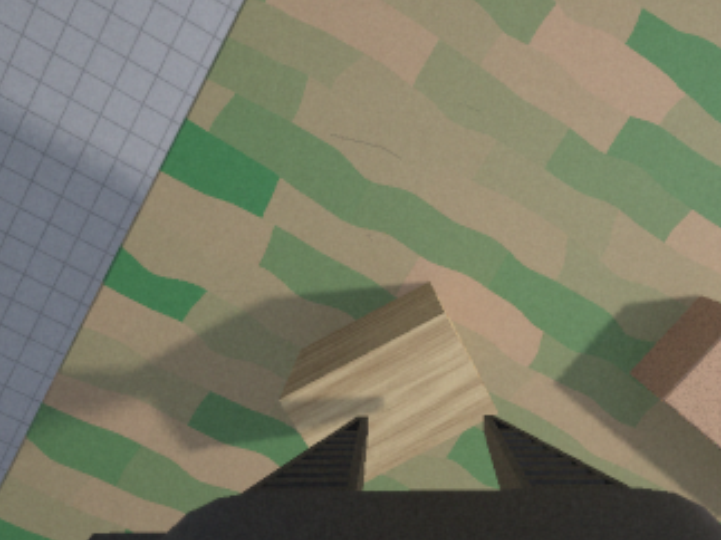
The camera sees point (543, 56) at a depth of 21 centimetres.
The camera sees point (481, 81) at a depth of 22 centimetres.
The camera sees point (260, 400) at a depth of 25 centimetres.
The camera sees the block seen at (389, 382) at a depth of 19 centimetres.
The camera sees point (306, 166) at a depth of 23 centimetres.
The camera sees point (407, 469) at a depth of 25 centimetres.
